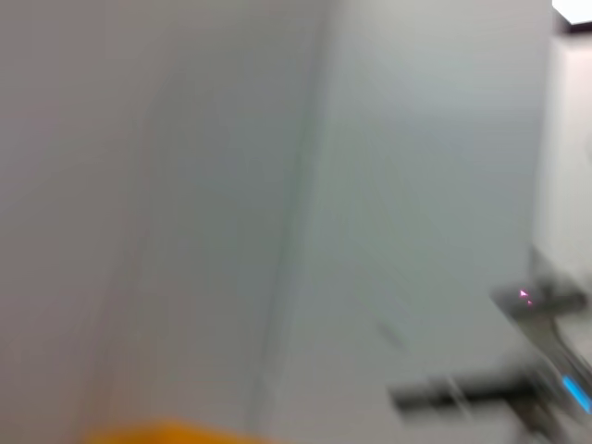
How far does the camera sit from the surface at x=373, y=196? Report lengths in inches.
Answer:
about 38.8 in
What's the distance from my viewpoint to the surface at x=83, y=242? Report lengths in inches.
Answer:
about 22.1 in
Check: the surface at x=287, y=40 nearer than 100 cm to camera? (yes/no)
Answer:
yes
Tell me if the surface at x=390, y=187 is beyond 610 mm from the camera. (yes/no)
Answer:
yes
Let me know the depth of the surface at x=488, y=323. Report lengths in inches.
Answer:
about 33.6 in
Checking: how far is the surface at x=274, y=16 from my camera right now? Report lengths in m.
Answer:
about 0.829 m
